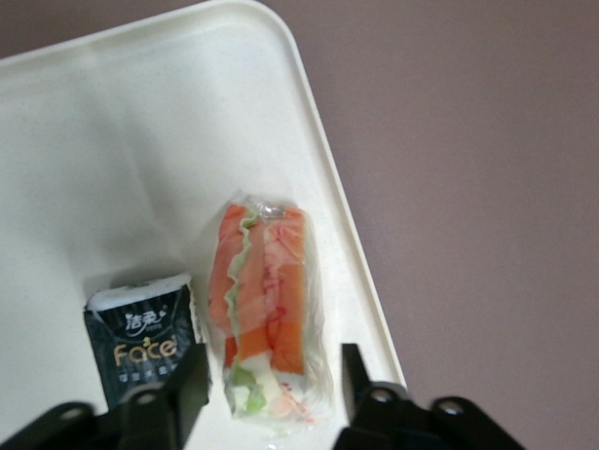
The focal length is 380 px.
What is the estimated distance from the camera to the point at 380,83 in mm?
238

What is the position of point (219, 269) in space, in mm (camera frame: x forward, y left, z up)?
(195, 42, -23)

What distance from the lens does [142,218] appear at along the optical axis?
22.0 cm

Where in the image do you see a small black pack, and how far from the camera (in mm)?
(145,335), 200 mm

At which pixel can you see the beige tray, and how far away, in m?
(131, 140), 0.215 m

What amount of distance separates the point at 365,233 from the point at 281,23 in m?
0.138

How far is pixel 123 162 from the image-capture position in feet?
0.706

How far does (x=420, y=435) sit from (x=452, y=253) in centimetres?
18.7

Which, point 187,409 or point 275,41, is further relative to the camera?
point 275,41

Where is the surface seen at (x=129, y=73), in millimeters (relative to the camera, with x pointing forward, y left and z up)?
(211, 96, 85)

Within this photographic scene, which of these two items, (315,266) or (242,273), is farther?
(315,266)

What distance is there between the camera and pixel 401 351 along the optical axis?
264mm

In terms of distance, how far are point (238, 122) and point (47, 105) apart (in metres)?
0.104

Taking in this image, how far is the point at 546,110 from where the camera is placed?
0.262 meters

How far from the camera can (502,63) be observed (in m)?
0.252

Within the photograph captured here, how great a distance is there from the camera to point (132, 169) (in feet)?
0.710

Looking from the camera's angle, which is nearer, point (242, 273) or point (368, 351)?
point (242, 273)

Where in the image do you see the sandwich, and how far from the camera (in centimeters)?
(262, 307), 17.9 centimeters

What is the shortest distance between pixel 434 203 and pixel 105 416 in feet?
0.727

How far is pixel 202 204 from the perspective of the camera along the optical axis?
0.225m
